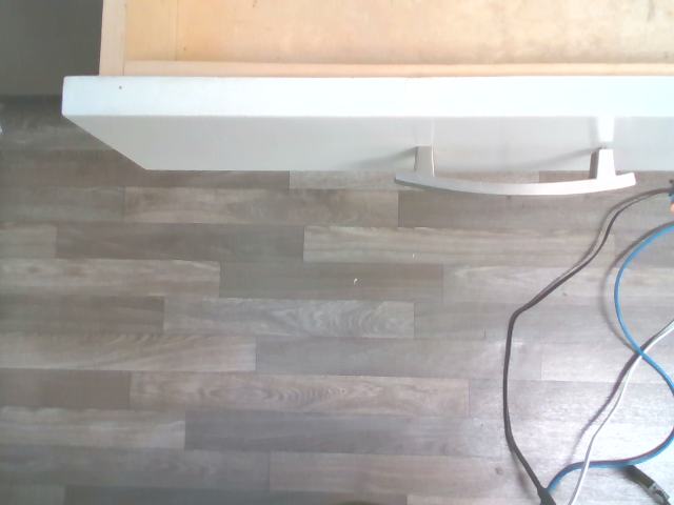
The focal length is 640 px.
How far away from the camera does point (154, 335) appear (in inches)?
43.95

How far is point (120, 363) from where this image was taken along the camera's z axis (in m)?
1.115

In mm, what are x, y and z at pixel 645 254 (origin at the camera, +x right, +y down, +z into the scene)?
(518, 10, 1091)

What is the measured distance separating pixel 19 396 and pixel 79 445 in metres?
0.137

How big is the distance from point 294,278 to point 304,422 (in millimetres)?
247

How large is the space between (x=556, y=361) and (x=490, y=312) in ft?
0.441

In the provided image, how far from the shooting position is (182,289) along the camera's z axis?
3.677ft

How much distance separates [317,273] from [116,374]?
38.9 centimetres

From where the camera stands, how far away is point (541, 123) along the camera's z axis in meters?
0.331

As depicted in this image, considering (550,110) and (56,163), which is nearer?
(550,110)

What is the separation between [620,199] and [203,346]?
760mm

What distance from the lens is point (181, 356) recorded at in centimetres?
111.1

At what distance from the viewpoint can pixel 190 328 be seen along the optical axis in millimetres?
1115

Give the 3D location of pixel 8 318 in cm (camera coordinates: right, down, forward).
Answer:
(-57.8, 12.3, 113.0)

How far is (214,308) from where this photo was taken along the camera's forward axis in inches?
43.92

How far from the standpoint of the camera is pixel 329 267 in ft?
3.650

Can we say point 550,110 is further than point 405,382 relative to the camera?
No

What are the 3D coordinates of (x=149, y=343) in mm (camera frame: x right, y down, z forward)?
(-330, 166, 1116)

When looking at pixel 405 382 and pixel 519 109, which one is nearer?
pixel 519 109

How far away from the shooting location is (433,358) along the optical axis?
1092 mm

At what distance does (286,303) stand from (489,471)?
44.1 centimetres
